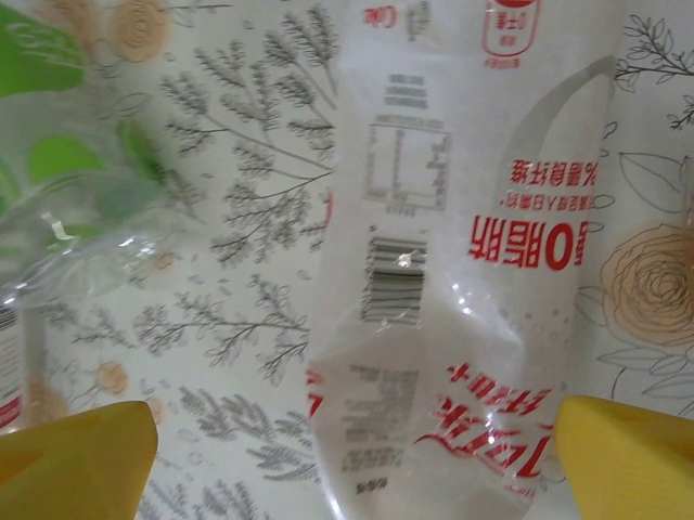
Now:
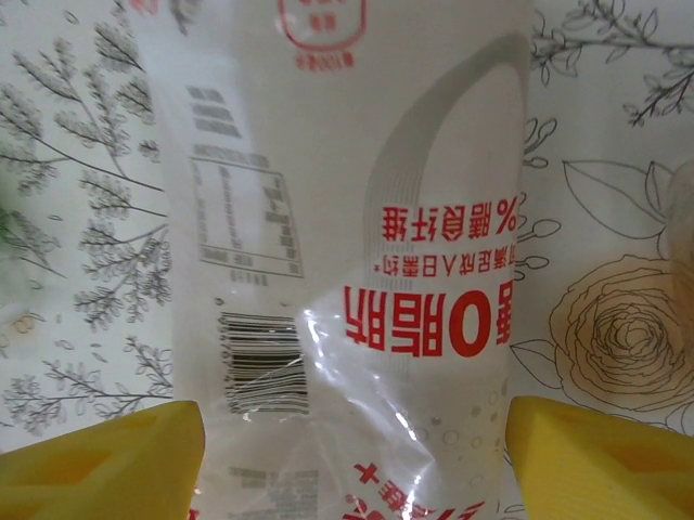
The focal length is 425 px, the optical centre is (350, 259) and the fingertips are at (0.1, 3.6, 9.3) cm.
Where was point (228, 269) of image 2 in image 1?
[385, 204]
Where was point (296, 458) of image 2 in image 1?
[404, 360]
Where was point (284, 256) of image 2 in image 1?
[433, 193]
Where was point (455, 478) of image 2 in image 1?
[536, 363]
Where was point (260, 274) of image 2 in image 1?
[411, 207]
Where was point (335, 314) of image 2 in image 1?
[463, 237]
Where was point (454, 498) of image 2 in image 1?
[532, 381]
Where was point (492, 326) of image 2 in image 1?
[573, 251]
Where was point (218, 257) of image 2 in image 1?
[378, 195]
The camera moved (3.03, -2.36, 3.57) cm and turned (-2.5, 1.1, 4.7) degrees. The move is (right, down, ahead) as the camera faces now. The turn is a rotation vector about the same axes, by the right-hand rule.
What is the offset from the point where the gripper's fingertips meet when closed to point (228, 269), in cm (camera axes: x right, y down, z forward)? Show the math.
Same point in image 1: (385, 204)
Lens distortion: small
Without the rotation = (385, 204) rotated by (2.5, -1.1, -4.7) degrees = (372, 183)
Shift in x = 372 - 228 = 144 px
Pixels from centre = 372 - 350 = 22 px
Depth = (focal length * move right - pixels from centre * move ahead) / shift = (425 * 3.03 - 22 * 3.57) / 144 = (1287.75 - 78.54) / 144 = 1209.21 / 144 = 8.4 cm
Right of the camera = (x - centre x) * depth / focal length = (228 - 350) * 8.4 / 425 = -2.4 cm
Down from the camera = (y - centre y) * depth / focal length = (269 - 259) * 8.4 / 425 = 0.2 cm
From the fingertips = (right, down, depth) - fingertips = (-2.4, 0.2, 8.4) - (0.1, 3.6, 9.3) = (-2.5, -3.4, -0.9) cm
Between the fingers? no
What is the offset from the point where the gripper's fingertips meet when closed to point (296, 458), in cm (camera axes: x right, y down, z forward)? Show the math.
Same point in image 1: (404, 360)
Lens distortion: small
Without the rotation = (404, 360) rotated by (2.5, -1.1, -4.7) degrees = (403, 336)
Shift in y = 336 - 458 = -122 px
Pixels from centre = 336 - 259 = 77 px
Depth = (focal length * move down - pixels from centre * move ahead) / shift = (425 * (-2.36) - 77 * 3.57) / (-122) = (-1003 - 274.89) / (-122) = -1277.89 / (-122) = 10.5 cm
Right of the camera = (x - centre x) * depth / focal length = (296 - 350) * 10.5 / 425 = -1.3 cm
Down from the camera = (y - centre y) * depth / focal length = (458 - 259) * 10.5 / 425 = 4.9 cm
From the fingertips = (right, down, depth) - fingertips = (-1.3, 4.9, 10.5) - (0.1, 3.6, 9.3) = (-1.4, 1.3, 1.2) cm
Between the fingers? maybe
